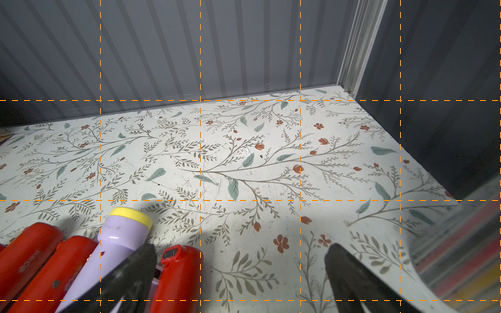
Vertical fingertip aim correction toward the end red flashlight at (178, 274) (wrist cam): Down.
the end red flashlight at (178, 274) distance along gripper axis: 3.1 centimetres.
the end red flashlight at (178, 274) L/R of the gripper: Left.
